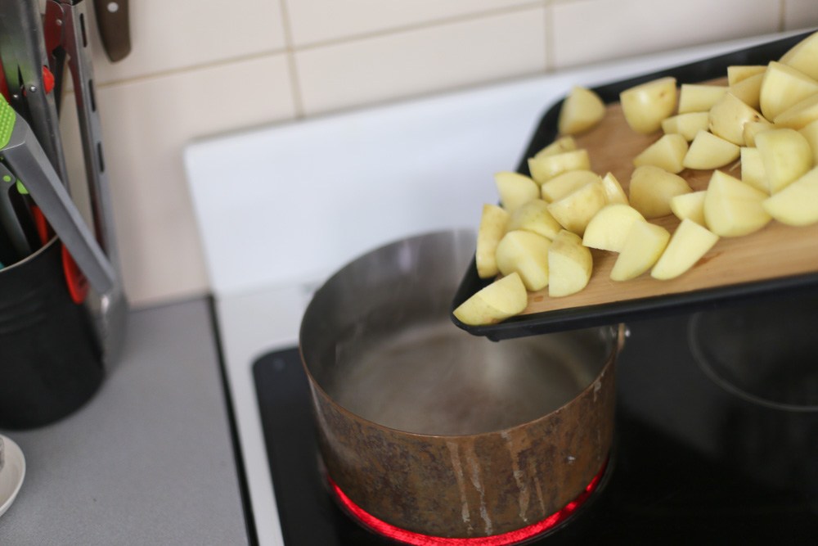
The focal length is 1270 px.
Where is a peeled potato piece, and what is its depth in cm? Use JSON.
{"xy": [494, 302], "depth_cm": 75.1}
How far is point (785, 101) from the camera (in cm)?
79.2
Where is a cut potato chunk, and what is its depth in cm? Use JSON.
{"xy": [489, 239], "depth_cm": 81.2}
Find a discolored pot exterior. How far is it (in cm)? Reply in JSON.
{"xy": [464, 455], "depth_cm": 73.6}
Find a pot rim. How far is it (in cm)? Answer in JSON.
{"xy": [591, 385], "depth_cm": 75.4}
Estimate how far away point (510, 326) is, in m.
0.746
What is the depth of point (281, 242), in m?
1.030
